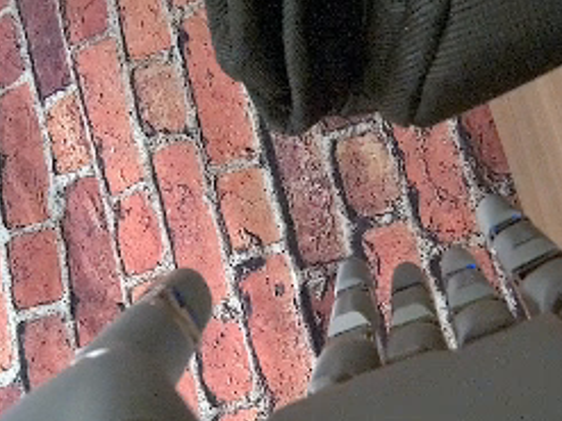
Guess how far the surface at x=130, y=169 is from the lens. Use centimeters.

The camera is 62.2cm from the surface at x=130, y=169.

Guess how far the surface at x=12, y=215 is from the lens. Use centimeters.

The camera is 66.1cm from the surface at x=12, y=215.

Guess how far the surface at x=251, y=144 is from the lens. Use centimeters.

The camera is 58.3cm from the surface at x=251, y=144.

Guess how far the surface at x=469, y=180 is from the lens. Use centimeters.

The camera is 51.7cm from the surface at x=469, y=180.

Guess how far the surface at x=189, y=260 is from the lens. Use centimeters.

The camera is 57.7cm from the surface at x=189, y=260.

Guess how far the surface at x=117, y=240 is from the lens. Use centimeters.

The camera is 61.8cm from the surface at x=117, y=240.

